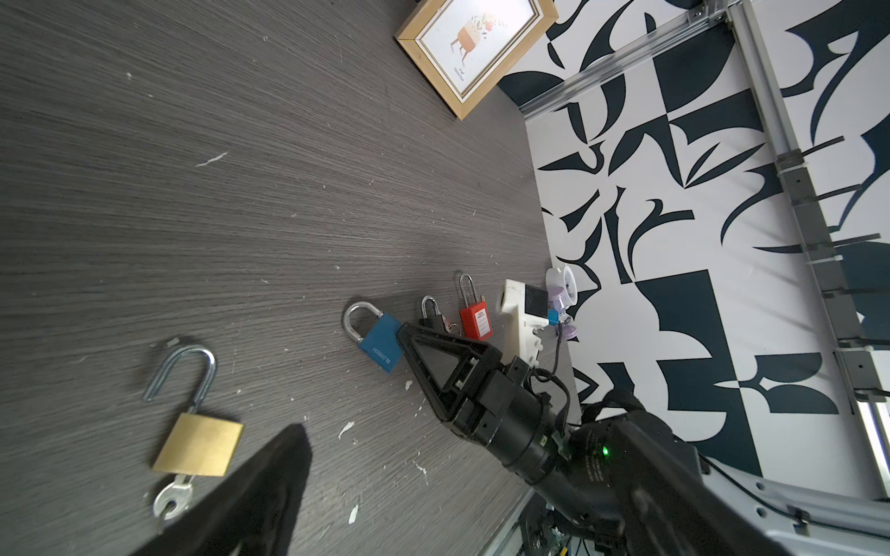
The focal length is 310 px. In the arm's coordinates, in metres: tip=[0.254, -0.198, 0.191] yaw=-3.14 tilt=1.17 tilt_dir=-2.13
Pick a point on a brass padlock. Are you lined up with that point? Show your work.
Brass padlock: at (198, 445)
Where the gripper would land if lowered straight down: (234, 432)
Offset right in the picture ≈ -0.016 m
Offset up in the picture ≈ -0.005 m
Picture right, in the arm's axes = (cos(yaw), sin(yaw)) = (cos(-3.14), sin(-3.14)) = (-1.000, -0.002)
Picture up, in the arm's axes = (-sin(yaw), cos(yaw)) = (0.002, -1.000)
Move = offset right * picture right + offset up * picture up = -0.016 * (-1.000, -0.002) + (-0.005) * (0.002, -1.000) = (0.016, 0.005) m
New position = tip + move = (0.254, -0.198) + (0.016, 0.005) = (0.270, -0.193) m
Distance to move = sqrt(0.016^2 + 0.005^2) = 0.017 m
Lined up (within 0.02 m)? 0.017 < 0.02, so yes
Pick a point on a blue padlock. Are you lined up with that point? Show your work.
Blue padlock: at (380, 343)
Where the gripper would land if lowered straight down: (234, 432)
Offset right in the picture ≈ 0.100 m
Offset up in the picture ≈ 0.065 m
Picture right, in the arm's axes = (cos(yaw), sin(yaw)) = (cos(-3.14), sin(-3.14)) = (-1.000, -0.002)
Picture up, in the arm's axes = (-sin(yaw), cos(yaw)) = (0.002, -1.000)
Move = offset right * picture right + offset up * picture up = 0.100 * (-1.000, -0.002) + 0.065 * (0.002, -1.000) = (-0.100, -0.065) m
New position = tip + move = (0.254, -0.198) + (-0.100, -0.065) = (0.154, -0.263) m
Distance to move = sqrt((-0.100)^2 + (-0.065)^2) = 0.119 m
Lined up (within 0.02 m)? 0.119 >= 0.02, so no
